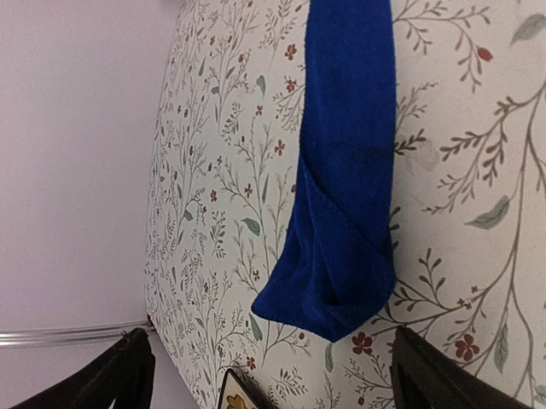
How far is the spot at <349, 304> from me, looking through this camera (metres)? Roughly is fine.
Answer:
It's 0.17 m away.
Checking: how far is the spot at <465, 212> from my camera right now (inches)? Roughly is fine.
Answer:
The spot at <465, 212> sits about 5 in away.
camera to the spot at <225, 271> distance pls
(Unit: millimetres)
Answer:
339 mm, roughly.
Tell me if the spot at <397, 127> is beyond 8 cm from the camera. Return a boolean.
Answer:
True
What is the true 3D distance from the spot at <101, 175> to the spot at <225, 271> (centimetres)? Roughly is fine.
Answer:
About 40 cm.
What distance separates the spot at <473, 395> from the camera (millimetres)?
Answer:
The spot at <473, 395> sits about 48 mm away.
